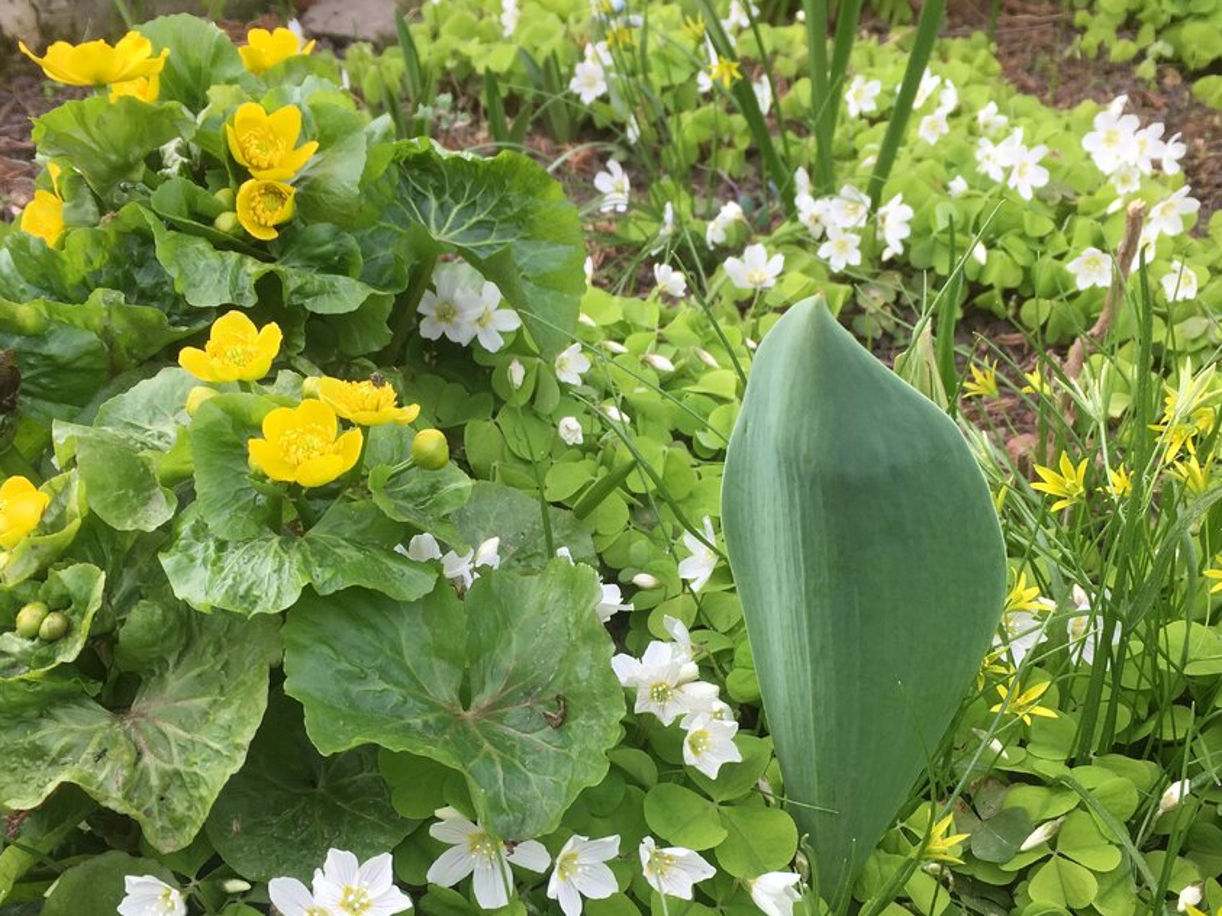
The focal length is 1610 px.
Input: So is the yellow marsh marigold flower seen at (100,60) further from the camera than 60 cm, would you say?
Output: No.
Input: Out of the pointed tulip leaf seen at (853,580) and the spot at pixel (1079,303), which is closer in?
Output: It's the pointed tulip leaf seen at (853,580).
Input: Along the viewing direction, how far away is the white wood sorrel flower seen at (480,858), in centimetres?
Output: About 42.8 cm.
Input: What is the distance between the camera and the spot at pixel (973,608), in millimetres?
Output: 392 mm or so.
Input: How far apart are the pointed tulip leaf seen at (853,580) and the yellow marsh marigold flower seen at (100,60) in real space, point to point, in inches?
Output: It comes to 11.2 in.
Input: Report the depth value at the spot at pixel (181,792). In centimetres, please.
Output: 42.3 cm, roughly.
